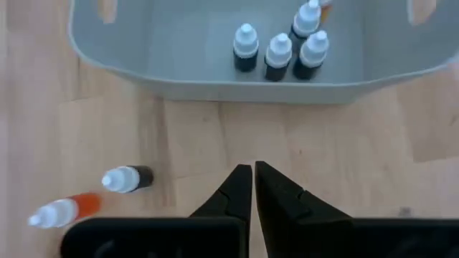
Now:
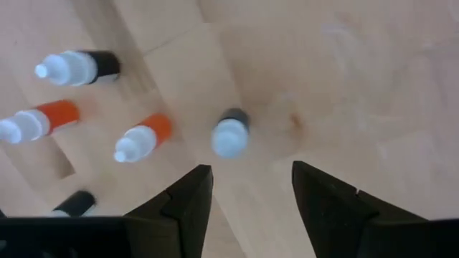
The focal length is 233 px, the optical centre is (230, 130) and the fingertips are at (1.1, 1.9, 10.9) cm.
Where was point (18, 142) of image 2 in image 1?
[49, 227]
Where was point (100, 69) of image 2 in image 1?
[141, 183]
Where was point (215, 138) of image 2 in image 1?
out of view
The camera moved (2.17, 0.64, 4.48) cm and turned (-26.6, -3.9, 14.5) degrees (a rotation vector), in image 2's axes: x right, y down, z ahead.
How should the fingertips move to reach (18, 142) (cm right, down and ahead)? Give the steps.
Same point in image 1: (49, 227)
Lens distortion: small
Corrected for the turn = (49, 227) rotated by (26.6, 3.9, -14.5) degrees = (103, 147)
Disparity in x = 103 - 18 = 85 px
Pixels from centre = 103 - 230 = -127 px
Depth = (focal length * move right - pixels from centre * move ahead) / disparity = (233 * 2.17 - (-127) * 4.48) / 85 = (505.61 - (-568.96)) / 85 = 1074.57 / 85 = 12.6 cm
Right of the camera: about -11.6 cm
Down from the camera: about 0.7 cm
From the fingertips = (right, down, depth) - fingertips = (-11.6, 0.7, 12.6) - (1.1, 1.9, 10.9) = (-12.7, -1.2, 1.7) cm
Between the fingers? no
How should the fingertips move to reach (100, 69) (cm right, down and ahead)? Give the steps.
Same point in image 1: (141, 183)
Lens distortion: small
Corrected for the turn = (141, 183) rotated by (26.6, 3.9, -14.5) degrees = (162, 92)
Disparity in x = 162 - 100 = 62 px
Pixels from centre = 162 - 230 = -68 px
Depth = (focal length * move right - pixels from centre * move ahead) / disparity = (233 * 2.17 - (-68) * 4.48) / 62 = (505.61 - (-304.64)) / 62 = 810.25 / 62 = 13.1 cm
Right of the camera = (x - centre x) * depth / focal length = (100 - 230) * 13.1 / 233 = -7.3 cm
Down from the camera = (y - centre y) * depth / focal length = (69 - 130) * 13.1 / 233 = -3.4 cm
From the fingertips = (right, down, depth) - fingertips = (-7.3, -3.4, 13.1) - (1.1, 1.9, 10.9) = (-8.4, -5.3, 2.2) cm
Between the fingers? no
